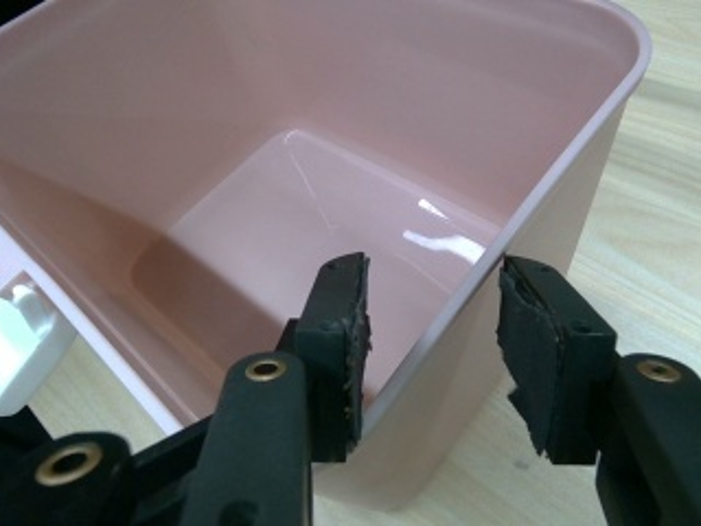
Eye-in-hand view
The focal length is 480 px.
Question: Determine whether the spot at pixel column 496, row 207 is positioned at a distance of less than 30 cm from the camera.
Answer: yes

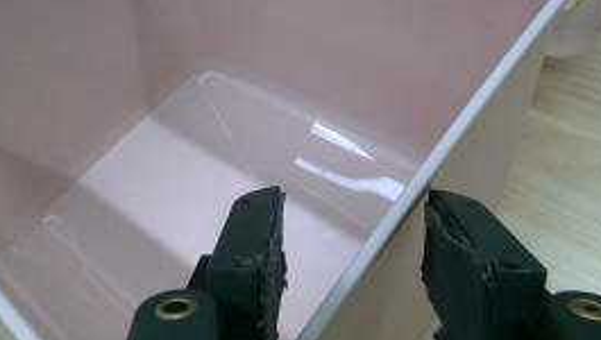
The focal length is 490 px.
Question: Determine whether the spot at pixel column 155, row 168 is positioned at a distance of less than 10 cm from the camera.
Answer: no

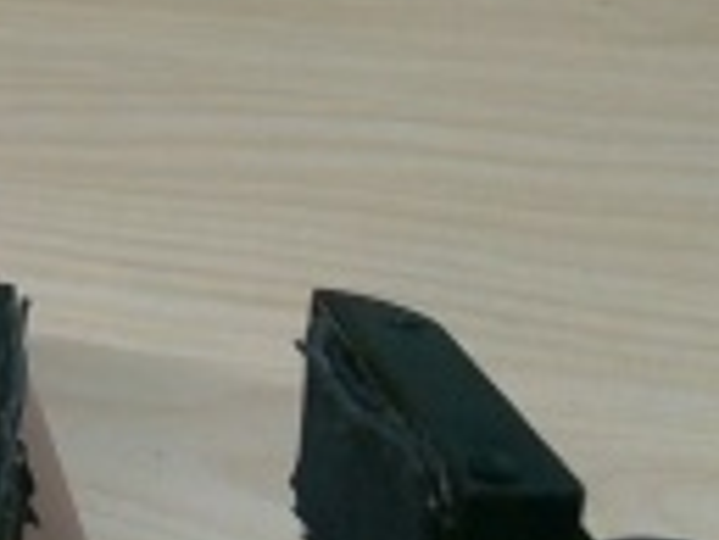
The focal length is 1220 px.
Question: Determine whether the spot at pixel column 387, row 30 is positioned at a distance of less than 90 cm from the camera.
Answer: yes

